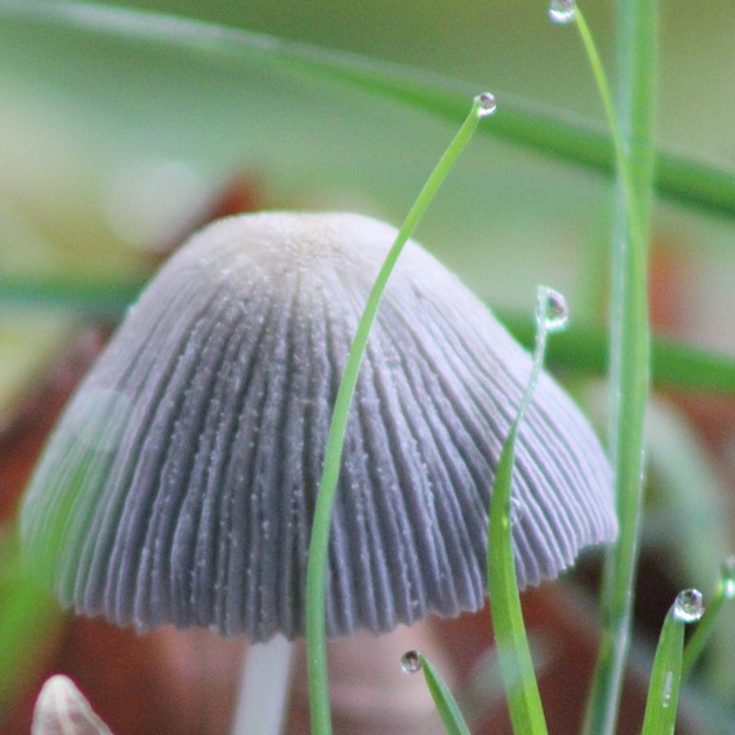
Input: How far is the mushroom from where the picture was taken? (Unit: m)
Output: 0.10m.
Input: How far does the camera sit from the spot at column 66, row 519? (Unit: m)
Output: 0.10m.
Input: What's the depth to the spot at column 247, row 473? (Unit: m)
Output: 0.10m.
Input: Please tell me the depth of the spot at column 339, row 253 as seen from the camera. (Unit: m)
Output: 0.10m.
Input: Give the depth of the spot at column 241, row 609 relative to the camera. (Unit: m)
Output: 0.10m.
